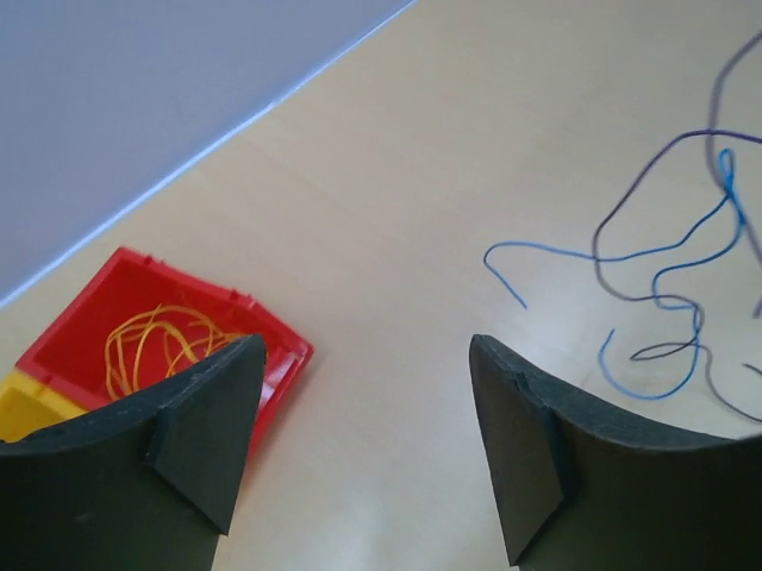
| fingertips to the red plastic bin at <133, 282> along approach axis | 0.172 meters |
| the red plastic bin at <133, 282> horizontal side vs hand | Left |
